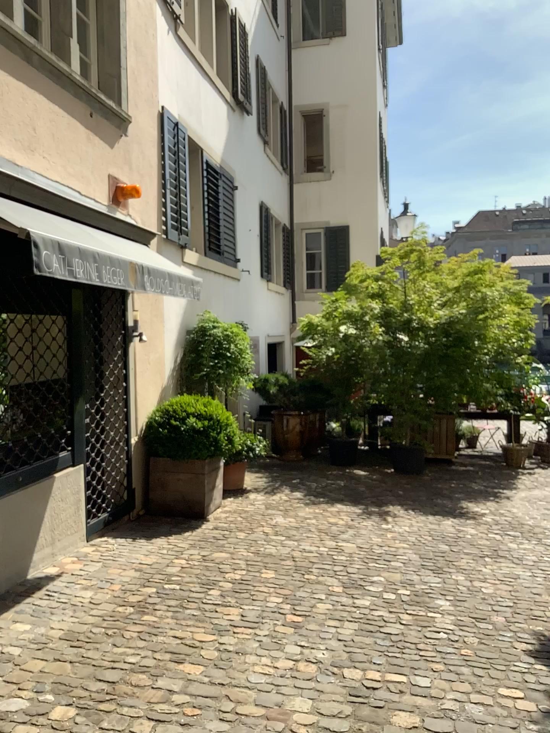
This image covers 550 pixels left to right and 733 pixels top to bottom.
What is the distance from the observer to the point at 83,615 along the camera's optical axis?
351cm

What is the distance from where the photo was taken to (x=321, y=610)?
369 cm

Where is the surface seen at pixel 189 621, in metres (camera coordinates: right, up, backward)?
(-0.49, -1.44, -3.44)

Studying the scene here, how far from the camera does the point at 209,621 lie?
11.3 ft

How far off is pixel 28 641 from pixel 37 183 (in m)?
2.79

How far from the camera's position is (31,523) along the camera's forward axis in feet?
13.7

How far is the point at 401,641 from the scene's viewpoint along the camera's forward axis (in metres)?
3.31

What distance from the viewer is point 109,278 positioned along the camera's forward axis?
3.89 meters

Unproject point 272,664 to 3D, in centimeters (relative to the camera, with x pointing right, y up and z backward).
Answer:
(-2, -146, -299)

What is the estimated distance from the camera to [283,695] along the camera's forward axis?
107 inches

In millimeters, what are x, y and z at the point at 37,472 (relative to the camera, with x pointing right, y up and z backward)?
(-1683, -762, -4324)

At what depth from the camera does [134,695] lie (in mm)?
2676

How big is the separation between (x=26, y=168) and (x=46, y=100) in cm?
71

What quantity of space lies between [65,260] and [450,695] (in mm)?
2885

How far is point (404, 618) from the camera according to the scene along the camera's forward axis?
3611 millimetres
